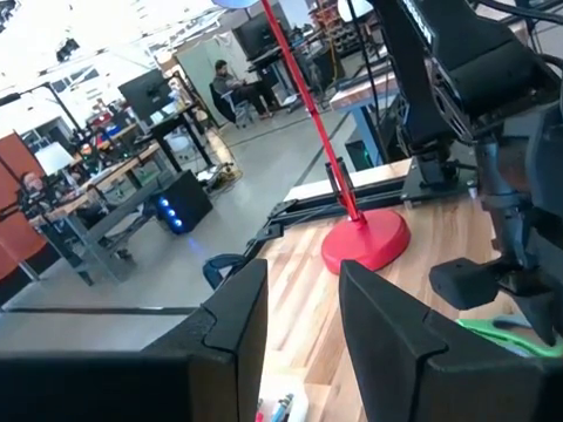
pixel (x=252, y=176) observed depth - 4.35 m
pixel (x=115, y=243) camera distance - 3.59 m
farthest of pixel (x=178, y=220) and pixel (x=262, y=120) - pixel (x=262, y=120)
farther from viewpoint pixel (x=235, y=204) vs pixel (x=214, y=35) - pixel (x=214, y=35)
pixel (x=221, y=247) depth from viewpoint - 3.05 m
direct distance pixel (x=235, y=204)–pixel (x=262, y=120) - 2.63 m
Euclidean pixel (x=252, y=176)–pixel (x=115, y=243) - 1.63 m
